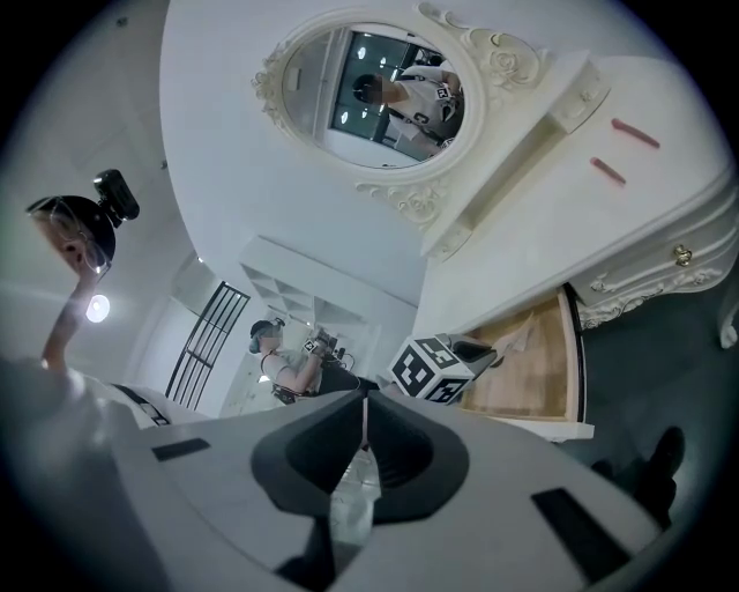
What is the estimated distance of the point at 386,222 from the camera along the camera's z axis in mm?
735

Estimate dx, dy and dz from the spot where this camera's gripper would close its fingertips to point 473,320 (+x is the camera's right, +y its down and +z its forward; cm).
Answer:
(24.8, -1.9, 24.3)

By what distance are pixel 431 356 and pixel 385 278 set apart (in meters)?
0.963

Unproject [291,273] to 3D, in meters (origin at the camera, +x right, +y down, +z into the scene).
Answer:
(-0.513, -0.224, 1.147)

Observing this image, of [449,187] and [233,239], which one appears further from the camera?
[233,239]

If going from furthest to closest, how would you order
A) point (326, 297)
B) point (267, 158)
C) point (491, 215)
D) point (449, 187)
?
1. point (326, 297)
2. point (267, 158)
3. point (449, 187)
4. point (491, 215)

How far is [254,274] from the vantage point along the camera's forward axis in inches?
48.28

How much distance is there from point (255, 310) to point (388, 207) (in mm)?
3253

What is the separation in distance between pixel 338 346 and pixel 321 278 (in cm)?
149.8

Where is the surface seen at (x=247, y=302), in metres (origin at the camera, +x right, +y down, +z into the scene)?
(-2.310, -0.067, 3.045)

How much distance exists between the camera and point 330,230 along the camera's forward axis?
0.902 metres

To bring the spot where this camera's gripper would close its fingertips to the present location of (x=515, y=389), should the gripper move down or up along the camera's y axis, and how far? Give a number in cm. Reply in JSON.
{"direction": "down", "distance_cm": 13.0}

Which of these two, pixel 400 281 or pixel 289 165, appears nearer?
pixel 289 165

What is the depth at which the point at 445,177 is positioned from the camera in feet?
1.470

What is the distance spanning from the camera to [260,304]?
3052mm

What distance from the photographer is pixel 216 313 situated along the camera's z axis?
2885 mm

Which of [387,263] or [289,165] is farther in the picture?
[387,263]

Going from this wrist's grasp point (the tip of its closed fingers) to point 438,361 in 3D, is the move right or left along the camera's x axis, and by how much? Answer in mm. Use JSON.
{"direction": "right", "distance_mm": 95}

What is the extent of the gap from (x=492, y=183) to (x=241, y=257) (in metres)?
1.458

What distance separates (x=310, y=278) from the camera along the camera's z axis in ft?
3.834

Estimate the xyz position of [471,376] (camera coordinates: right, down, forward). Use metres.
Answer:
(0.137, 0.091, 0.195)

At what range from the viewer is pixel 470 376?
0.639ft

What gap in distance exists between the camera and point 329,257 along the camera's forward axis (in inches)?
44.63

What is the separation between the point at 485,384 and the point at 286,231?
4.127 feet

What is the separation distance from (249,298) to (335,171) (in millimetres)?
3359

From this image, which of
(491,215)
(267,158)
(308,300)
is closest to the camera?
(491,215)

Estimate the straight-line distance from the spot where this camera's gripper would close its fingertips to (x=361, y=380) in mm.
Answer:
1058
